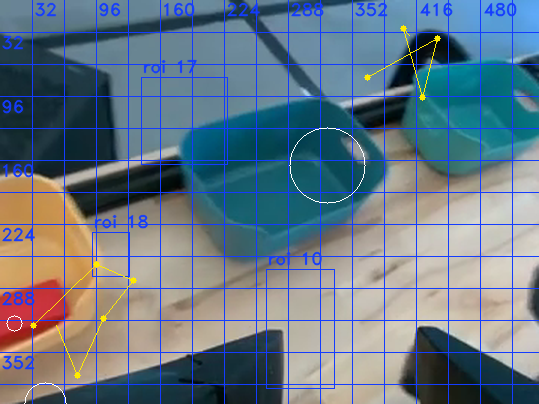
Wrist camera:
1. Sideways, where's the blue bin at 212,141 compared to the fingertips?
Left: 84 millimetres
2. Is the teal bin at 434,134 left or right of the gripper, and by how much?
Right: 116 millimetres
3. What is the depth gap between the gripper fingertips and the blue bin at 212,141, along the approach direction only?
Roughly 300 millimetres
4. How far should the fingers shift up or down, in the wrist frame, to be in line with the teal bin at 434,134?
Up: 15 millimetres
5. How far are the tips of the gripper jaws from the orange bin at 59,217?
Roughly 280 millimetres
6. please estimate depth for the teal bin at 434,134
Roughly 474 millimetres
